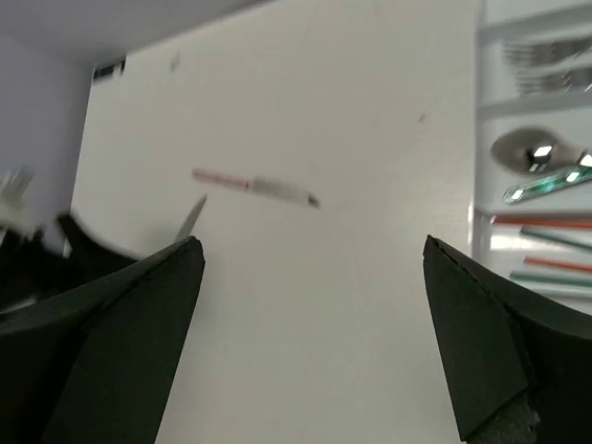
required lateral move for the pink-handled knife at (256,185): left
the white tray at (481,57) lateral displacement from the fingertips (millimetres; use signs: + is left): -161
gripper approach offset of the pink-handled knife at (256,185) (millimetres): 284
